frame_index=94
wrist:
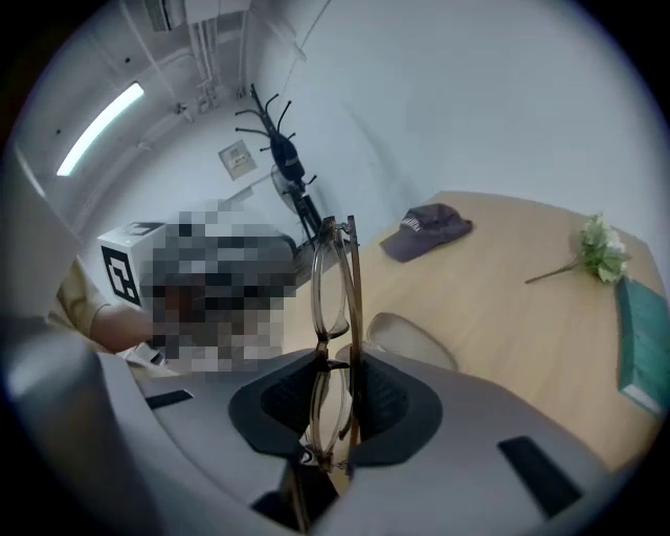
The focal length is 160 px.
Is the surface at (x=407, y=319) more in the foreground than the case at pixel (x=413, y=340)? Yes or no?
No
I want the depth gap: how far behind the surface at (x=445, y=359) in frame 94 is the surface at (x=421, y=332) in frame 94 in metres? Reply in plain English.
The gap is 0.061 metres.
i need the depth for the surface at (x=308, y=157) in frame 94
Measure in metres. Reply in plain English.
The camera is 1.957 metres from the surface at (x=308, y=157) in frame 94.
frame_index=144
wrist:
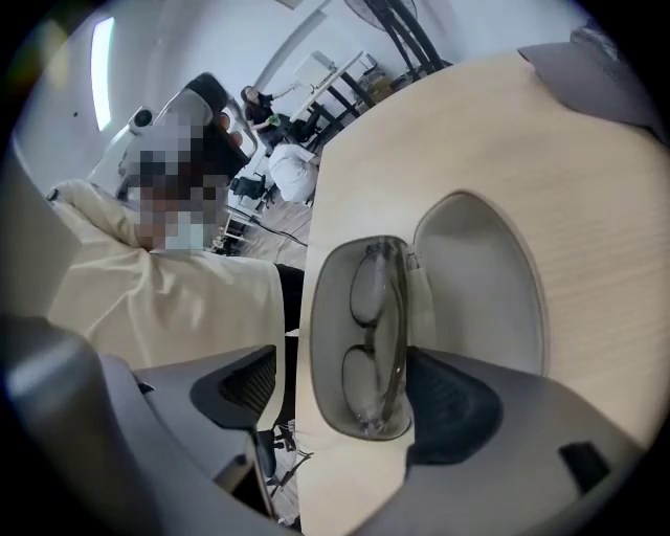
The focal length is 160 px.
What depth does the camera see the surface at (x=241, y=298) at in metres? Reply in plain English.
Somewhere near 0.275 metres.
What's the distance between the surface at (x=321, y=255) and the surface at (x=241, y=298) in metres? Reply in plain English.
About 0.175 metres apart.
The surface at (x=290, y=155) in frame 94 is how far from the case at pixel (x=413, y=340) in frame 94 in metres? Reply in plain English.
About 1.071 metres, straight-line.
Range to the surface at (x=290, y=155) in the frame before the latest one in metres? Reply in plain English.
Somewhere near 0.814 metres.
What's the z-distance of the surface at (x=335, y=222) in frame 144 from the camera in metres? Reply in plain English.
Approximately 0.251 metres.
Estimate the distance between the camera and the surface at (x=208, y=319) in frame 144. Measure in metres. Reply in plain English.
Somewhere near 0.216 metres.
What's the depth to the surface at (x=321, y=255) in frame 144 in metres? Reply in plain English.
Looks like 0.261 metres.
